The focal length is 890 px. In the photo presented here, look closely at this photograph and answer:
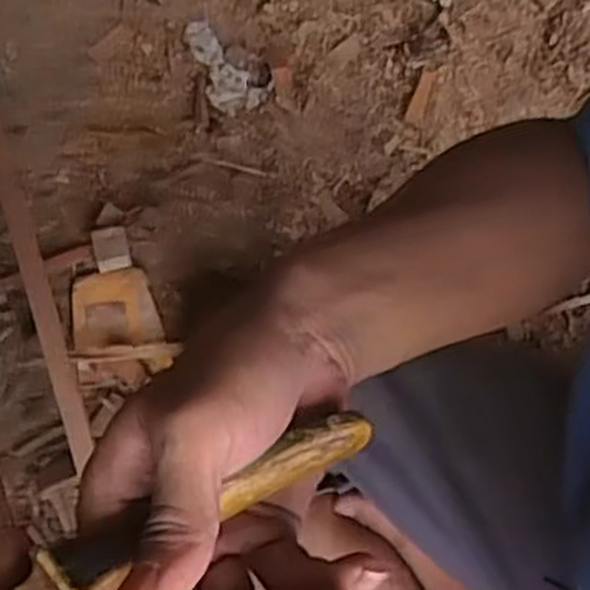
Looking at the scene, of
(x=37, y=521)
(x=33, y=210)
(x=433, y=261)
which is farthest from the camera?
(x=33, y=210)

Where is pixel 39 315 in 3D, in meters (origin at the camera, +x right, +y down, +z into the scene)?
(-0.215, 0.017, 0.737)

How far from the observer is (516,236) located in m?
0.392

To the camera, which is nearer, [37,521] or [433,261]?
[433,261]

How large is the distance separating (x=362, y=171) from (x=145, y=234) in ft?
0.656

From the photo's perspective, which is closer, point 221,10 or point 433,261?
point 433,261

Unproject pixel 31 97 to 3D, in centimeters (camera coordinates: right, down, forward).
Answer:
(-23.7, -17.6, 79.7)

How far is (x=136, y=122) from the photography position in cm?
79.8

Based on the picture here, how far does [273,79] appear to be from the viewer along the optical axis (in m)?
0.801

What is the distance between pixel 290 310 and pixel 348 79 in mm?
555

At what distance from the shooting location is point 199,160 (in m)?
0.786

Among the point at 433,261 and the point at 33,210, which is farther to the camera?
the point at 33,210

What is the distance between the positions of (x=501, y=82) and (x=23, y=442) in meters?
0.527

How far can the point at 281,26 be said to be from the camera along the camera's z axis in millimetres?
821

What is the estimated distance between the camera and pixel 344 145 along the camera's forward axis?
805mm

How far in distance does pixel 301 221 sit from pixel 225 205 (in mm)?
67

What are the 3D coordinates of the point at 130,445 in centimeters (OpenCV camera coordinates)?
(-5.1, 4.7, 26.9)

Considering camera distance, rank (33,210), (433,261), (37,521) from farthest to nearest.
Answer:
(33,210) → (37,521) → (433,261)

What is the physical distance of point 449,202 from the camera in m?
0.378

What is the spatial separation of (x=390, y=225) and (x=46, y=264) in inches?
18.80

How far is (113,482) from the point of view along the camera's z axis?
26.8 cm

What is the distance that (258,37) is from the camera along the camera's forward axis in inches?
32.22

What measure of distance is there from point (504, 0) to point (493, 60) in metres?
0.059
